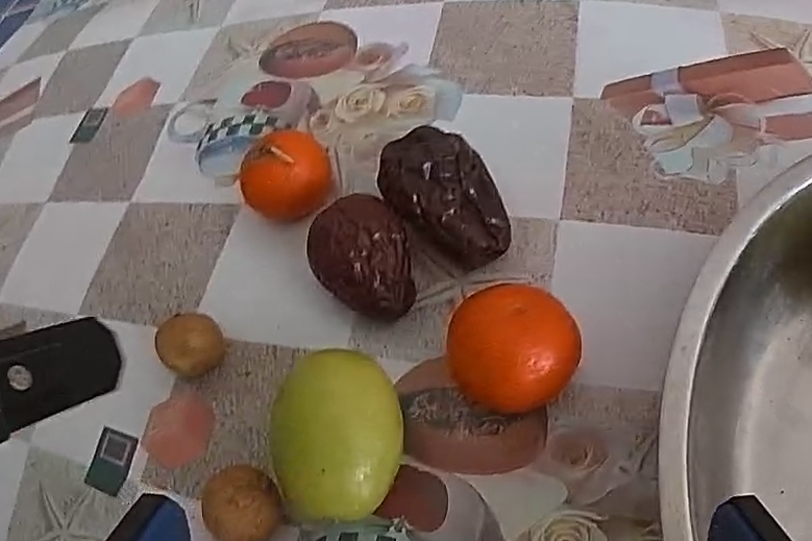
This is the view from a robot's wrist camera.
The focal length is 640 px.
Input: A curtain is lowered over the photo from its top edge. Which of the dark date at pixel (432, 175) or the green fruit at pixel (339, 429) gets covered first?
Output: the dark date
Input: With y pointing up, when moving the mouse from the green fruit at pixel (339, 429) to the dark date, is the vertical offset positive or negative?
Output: positive
